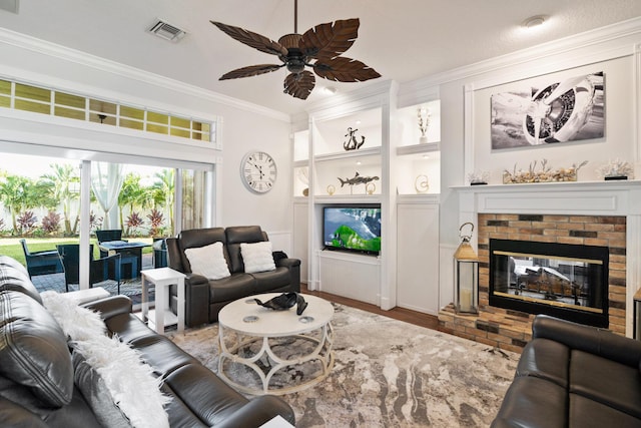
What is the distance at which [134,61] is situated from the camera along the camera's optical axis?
10.9 ft

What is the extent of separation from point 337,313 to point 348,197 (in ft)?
5.33

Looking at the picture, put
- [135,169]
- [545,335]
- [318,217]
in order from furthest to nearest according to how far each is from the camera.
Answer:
[318,217] → [135,169] → [545,335]

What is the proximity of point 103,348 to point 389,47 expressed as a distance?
3.25 m

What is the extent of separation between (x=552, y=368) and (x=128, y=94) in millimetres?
4501

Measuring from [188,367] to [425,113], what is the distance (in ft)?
12.3

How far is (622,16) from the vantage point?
2.52 m

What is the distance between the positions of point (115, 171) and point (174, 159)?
68 cm

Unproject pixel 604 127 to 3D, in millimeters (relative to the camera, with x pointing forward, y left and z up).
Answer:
(2723, -2527, 767)

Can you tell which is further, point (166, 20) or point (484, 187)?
point (484, 187)

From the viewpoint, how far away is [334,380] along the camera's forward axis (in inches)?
90.0

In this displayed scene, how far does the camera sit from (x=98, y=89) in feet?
10.8

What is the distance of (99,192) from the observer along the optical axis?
3.42 metres

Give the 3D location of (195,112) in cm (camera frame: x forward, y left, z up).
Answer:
(410, 167, 136)

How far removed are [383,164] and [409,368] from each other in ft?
7.99

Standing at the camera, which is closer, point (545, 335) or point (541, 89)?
point (545, 335)

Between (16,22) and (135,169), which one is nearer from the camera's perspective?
(16,22)

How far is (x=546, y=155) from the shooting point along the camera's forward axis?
3.01 m

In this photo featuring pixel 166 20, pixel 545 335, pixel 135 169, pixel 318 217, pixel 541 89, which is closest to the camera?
pixel 545 335

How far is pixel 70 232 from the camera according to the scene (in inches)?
128

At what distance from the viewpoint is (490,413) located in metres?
1.92

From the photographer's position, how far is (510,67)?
321 cm

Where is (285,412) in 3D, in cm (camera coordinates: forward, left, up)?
(112, 13, -73)
